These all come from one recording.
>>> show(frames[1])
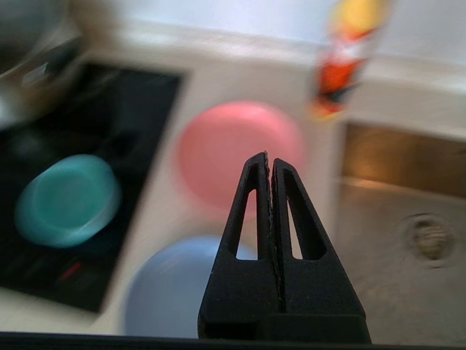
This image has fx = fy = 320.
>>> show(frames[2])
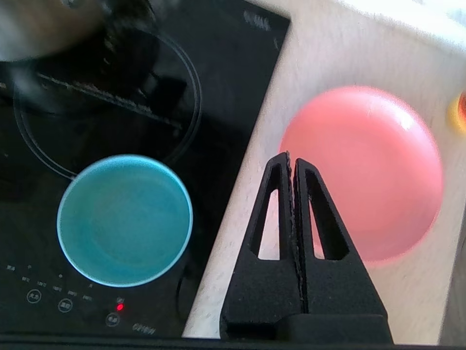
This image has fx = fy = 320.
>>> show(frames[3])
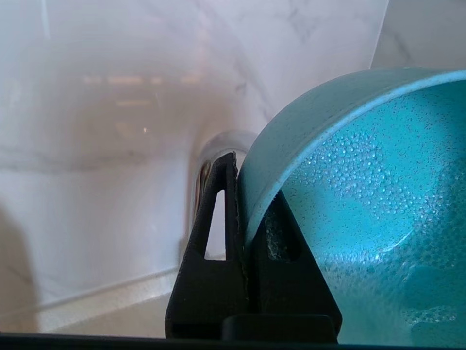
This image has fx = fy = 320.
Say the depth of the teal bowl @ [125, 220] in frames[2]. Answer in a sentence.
The picture puts the teal bowl @ [125, 220] in frames[2] at a depth of 33.2cm.
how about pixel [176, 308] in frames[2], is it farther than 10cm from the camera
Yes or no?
Yes
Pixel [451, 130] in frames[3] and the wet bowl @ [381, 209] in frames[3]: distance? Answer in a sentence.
The distance of pixel [451, 130] in frames[3] from the wet bowl @ [381, 209] in frames[3] is about 4.7cm.
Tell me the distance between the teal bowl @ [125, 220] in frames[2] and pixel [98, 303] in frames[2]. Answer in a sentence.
From the teal bowl @ [125, 220] in frames[2] to pixel [98, 303] in frames[2] it is 8.9cm.
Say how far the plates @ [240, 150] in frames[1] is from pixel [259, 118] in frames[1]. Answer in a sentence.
The plates @ [240, 150] in frames[1] and pixel [259, 118] in frames[1] are 6.4cm apart.
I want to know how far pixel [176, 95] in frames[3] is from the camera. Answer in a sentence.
Looking through the camera, pixel [176, 95] in frames[3] is about 45.1cm away.
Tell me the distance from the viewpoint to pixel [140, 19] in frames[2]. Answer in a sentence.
Pixel [140, 19] in frames[2] has a depth from the camera of 38.5cm.
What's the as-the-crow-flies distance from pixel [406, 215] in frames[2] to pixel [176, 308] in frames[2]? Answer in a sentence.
Measured in 3D, the distance from pixel [406, 215] in frames[2] to pixel [176, 308] in frames[2] is 28.1cm.
